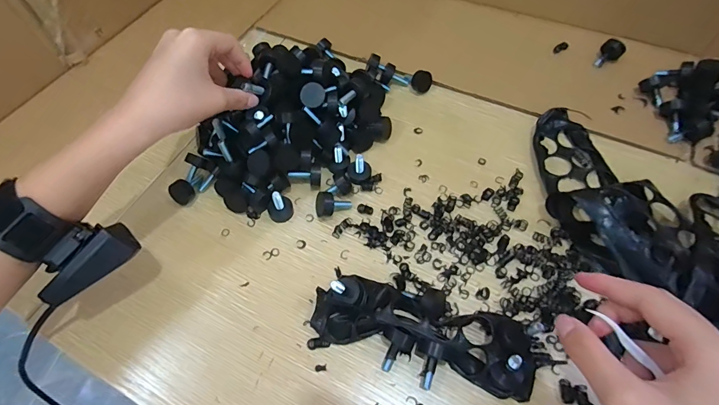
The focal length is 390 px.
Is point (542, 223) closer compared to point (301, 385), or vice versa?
point (301, 385)

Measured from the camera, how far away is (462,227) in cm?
37.5

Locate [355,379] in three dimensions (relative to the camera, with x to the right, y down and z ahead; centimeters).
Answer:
(-0.3, 13.6, 30.9)

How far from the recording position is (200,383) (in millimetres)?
310

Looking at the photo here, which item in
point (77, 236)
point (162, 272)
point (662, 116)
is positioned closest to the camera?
point (77, 236)

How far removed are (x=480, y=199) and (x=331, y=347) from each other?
199 mm

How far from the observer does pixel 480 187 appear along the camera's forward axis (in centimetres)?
40.0

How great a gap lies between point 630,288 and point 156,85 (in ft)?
1.105

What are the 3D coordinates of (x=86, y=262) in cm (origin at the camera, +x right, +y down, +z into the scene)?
(-20.6, 4.5, 28.5)

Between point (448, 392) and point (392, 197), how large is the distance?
17.7cm

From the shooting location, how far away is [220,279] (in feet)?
1.154

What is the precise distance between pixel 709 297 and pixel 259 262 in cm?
35.4

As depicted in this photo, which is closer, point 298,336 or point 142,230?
point 298,336

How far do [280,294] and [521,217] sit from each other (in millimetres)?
234

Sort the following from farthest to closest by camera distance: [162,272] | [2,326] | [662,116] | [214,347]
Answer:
1. [2,326]
2. [662,116]
3. [162,272]
4. [214,347]

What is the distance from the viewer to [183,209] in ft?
1.279

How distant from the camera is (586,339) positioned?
9.07 inches

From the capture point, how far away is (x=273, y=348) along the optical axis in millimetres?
323

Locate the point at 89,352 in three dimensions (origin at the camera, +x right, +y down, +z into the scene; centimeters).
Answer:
(-22.5, 12.4, 31.9)

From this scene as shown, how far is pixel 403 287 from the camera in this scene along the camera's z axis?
34.6 cm

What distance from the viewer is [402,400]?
303 mm

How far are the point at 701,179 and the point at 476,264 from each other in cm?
24.8

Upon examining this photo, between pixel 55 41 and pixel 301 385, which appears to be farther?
pixel 55 41
